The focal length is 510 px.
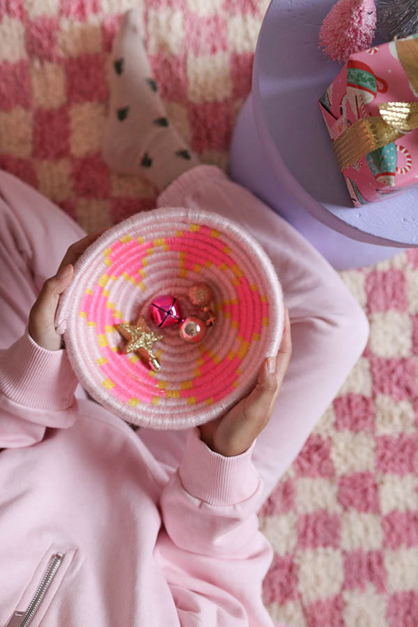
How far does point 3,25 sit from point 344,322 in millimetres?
784

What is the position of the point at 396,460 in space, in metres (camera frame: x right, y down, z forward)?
(0.34, 0.26, 0.92)

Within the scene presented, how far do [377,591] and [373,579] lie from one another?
2 cm

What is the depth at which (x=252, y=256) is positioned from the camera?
53cm

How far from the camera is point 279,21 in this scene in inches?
23.4

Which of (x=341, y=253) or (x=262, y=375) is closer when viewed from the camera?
(x=262, y=375)

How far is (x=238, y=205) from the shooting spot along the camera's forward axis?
29.8 inches

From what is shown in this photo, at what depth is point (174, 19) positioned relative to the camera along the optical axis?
92cm

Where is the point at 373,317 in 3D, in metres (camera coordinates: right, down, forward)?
(0.30, 0.01, 0.94)

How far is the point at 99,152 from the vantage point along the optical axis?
93cm

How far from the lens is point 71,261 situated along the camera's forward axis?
585mm

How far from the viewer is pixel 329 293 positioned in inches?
29.4

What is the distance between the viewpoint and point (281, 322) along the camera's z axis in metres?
0.52

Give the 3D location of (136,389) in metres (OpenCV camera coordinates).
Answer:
(-0.08, 0.08, 0.56)

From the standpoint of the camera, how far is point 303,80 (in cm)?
60

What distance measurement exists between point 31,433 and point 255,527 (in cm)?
30

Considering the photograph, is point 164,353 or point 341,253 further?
point 341,253

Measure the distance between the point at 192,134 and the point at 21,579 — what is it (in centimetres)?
74

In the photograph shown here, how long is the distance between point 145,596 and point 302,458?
43cm

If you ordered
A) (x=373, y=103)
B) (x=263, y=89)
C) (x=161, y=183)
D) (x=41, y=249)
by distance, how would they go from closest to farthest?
(x=373, y=103) < (x=263, y=89) < (x=41, y=249) < (x=161, y=183)

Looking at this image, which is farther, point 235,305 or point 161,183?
point 161,183

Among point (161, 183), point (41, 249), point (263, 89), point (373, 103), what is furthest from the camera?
point (161, 183)

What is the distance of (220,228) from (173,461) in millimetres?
379
